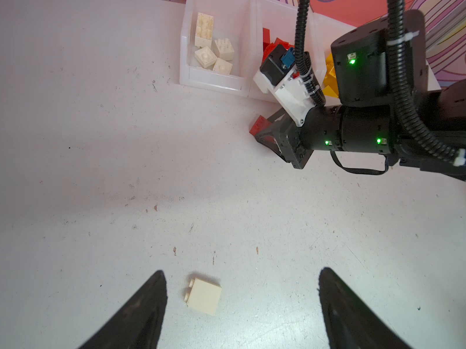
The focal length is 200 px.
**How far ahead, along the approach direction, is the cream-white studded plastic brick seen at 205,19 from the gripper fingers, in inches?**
16.2 in.

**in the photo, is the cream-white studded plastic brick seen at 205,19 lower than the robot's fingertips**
No.

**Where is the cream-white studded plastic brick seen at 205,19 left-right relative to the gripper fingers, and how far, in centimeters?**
6.9 cm to the left.

